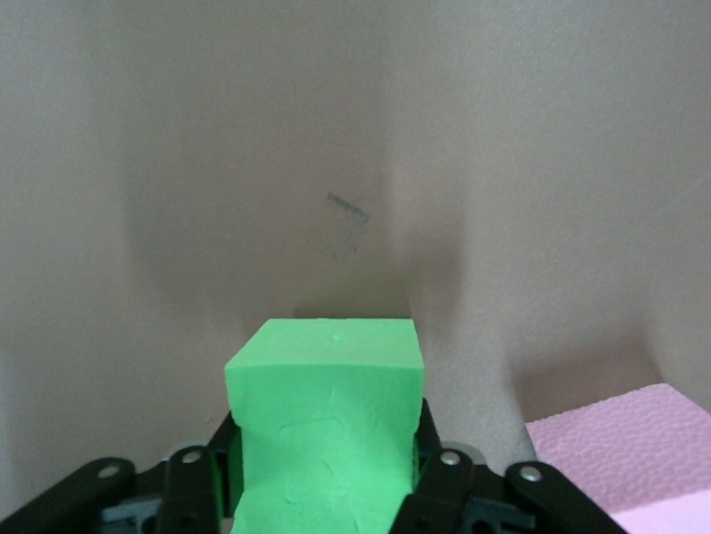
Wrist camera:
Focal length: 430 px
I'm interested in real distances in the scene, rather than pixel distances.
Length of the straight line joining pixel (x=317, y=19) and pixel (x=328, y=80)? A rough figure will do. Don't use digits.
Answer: Twenty-four millimetres.
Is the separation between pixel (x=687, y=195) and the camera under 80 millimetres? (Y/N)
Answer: N.
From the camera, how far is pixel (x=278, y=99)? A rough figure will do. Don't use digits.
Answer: One hundred seventy-seven millimetres.
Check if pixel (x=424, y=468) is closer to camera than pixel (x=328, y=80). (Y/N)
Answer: Y.
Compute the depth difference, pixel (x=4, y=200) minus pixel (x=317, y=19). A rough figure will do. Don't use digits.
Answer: Twenty-eight millimetres.
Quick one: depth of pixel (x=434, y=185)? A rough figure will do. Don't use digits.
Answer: One hundred seventy-six millimetres.
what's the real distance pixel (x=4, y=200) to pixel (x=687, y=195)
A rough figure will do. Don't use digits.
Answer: Two hundred ninety-four millimetres.
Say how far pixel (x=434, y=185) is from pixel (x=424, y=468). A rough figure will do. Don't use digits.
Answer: One hundred nine millimetres.
